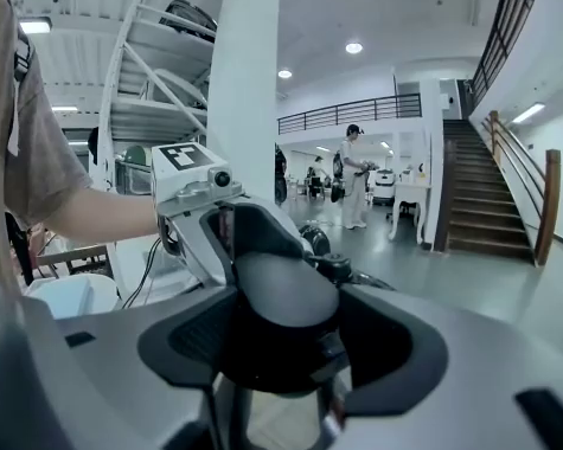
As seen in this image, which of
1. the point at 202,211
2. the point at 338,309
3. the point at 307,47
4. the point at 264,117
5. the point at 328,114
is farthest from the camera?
the point at 328,114

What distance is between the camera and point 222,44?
0.564 meters

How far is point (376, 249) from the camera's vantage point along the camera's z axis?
6.474 feet

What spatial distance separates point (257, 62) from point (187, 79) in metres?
0.791

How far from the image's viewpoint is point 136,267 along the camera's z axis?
726mm

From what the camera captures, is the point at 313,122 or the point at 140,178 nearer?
the point at 140,178

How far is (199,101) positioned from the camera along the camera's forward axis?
0.807 m

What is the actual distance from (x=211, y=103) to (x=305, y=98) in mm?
7128

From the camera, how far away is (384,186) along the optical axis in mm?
4675

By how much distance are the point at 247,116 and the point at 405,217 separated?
3.527m

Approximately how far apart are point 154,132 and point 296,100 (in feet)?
23.313

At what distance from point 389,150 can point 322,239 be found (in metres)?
5.807

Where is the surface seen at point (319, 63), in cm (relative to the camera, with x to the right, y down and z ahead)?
(136.1, -581.5, 480.8)

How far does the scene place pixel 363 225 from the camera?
9.086ft

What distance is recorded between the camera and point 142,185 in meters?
0.668

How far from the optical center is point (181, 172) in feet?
0.538

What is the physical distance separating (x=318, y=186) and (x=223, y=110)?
5.703m

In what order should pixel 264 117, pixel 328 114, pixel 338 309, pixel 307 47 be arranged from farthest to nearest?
pixel 328 114 > pixel 307 47 > pixel 264 117 > pixel 338 309

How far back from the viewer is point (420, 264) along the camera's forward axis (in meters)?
1.523

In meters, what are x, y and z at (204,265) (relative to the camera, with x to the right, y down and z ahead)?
(-0.054, 0.030, 0.122)

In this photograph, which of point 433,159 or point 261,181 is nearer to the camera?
point 261,181

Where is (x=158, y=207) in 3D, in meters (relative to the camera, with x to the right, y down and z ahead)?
(-0.122, -0.014, 0.158)

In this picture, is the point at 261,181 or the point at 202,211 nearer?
the point at 202,211
